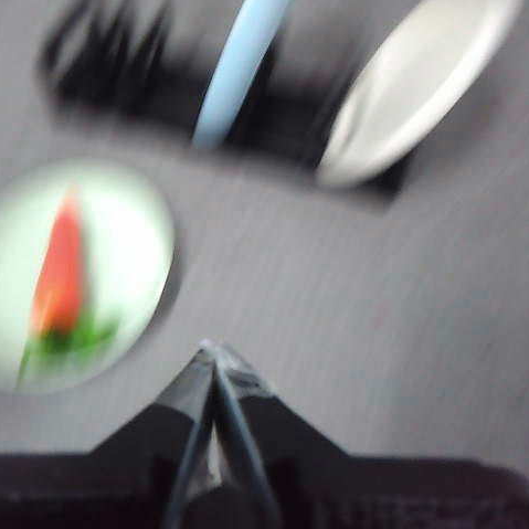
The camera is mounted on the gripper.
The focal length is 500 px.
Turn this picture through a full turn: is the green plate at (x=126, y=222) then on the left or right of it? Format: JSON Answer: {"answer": "left"}
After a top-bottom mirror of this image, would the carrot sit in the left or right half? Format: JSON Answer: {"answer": "left"}
